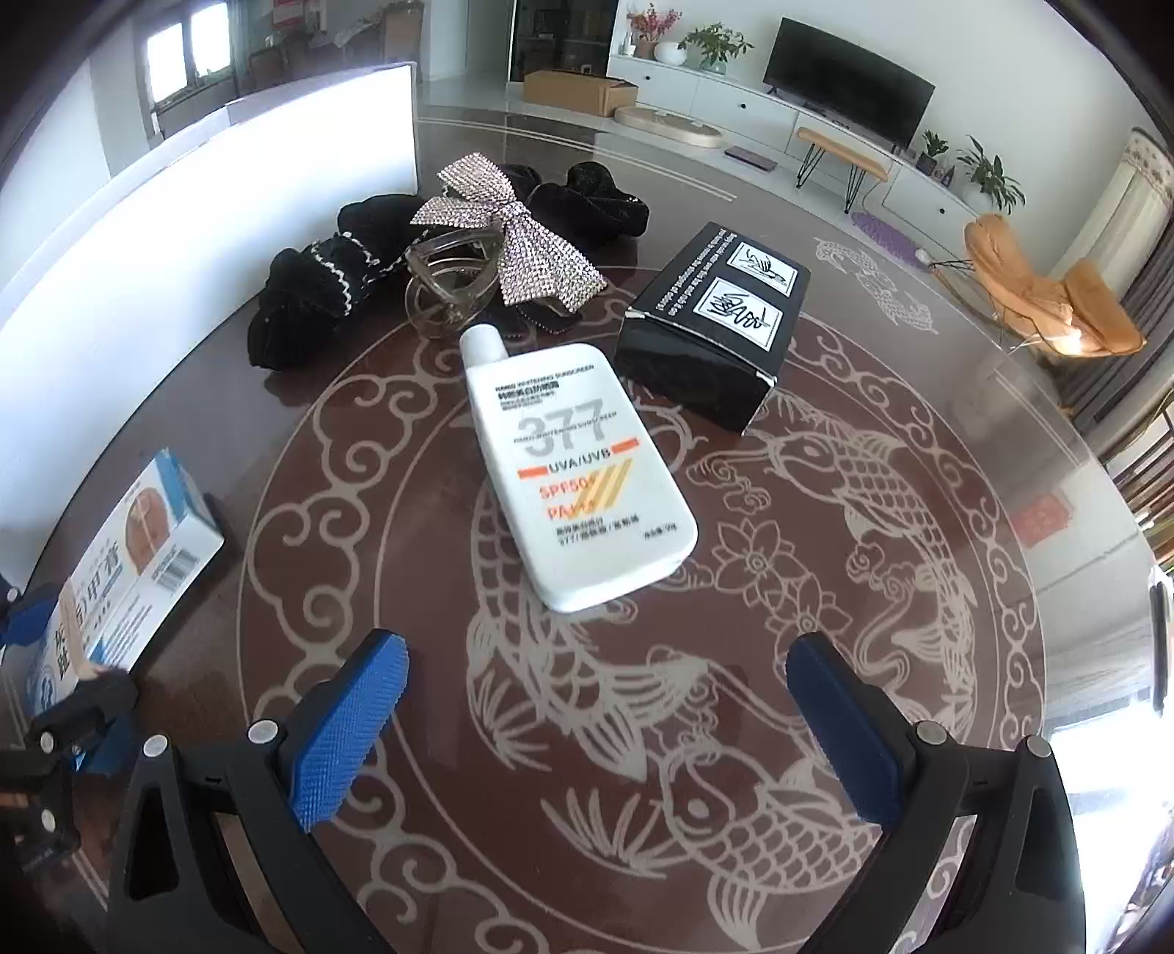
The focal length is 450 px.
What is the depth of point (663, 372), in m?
0.16
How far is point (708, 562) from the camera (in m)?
0.14
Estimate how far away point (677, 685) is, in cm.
12.3
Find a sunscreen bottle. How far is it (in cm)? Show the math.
Location: (577, 470)
Edges: (498, 498), (650, 437)
Apparent size = sqrt((650 - 498)^2 + (498 - 437)^2) = 164 px
True size ≈ 5.0 cm
Depth = focal length * true size / apparent size = 450 * 5.0 / 164 = 13.7 cm
